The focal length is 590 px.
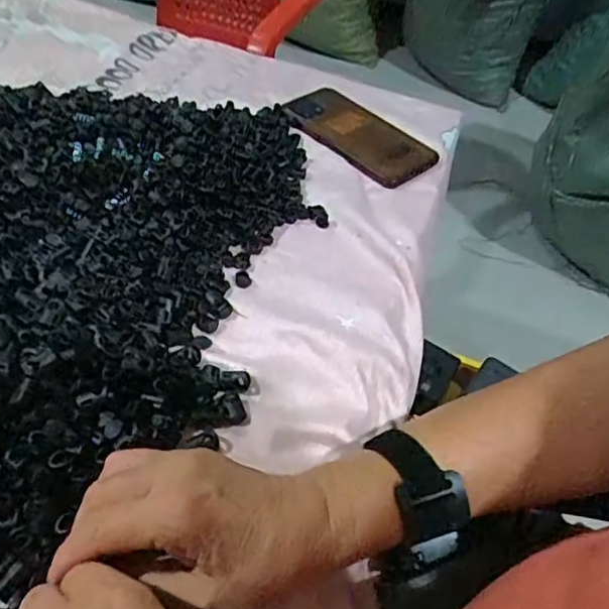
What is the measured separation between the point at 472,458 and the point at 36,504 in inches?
9.36

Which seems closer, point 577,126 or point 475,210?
point 577,126

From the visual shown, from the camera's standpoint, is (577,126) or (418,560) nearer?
(418,560)

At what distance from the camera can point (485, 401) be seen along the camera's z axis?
34.1 centimetres

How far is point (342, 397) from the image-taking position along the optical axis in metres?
0.398

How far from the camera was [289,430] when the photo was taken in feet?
1.232

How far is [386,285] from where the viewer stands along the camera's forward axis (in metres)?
0.473

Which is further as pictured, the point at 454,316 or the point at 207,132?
the point at 454,316

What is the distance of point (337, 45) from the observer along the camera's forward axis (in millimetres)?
1963

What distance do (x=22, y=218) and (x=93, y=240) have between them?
0.060 metres

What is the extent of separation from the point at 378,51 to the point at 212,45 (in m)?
1.362

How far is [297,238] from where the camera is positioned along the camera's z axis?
506 mm

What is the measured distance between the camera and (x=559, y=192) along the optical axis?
3.750 feet

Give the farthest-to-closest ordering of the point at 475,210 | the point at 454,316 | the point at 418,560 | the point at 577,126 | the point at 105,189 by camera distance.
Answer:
the point at 475,210, the point at 454,316, the point at 577,126, the point at 105,189, the point at 418,560

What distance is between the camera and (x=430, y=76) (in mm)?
2047

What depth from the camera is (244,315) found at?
441 mm

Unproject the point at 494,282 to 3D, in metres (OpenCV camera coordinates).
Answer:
(0.386, -0.044, 1.207)

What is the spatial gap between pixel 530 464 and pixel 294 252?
25.5cm

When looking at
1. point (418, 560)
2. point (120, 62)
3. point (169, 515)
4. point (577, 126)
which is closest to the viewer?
point (169, 515)

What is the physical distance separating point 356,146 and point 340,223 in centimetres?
11.0

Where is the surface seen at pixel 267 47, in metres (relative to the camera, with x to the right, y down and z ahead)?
(-0.069, -0.481, 1.114)

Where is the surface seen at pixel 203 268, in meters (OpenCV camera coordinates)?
(-0.078, -0.027, 0.453)

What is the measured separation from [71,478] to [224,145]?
0.310m
